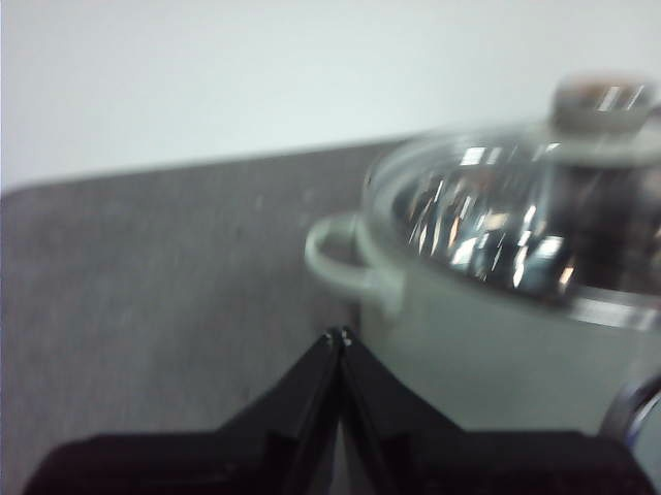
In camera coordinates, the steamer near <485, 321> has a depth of 19 cm.
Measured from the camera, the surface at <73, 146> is 70 cm away.
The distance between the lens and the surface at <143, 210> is 60 cm.
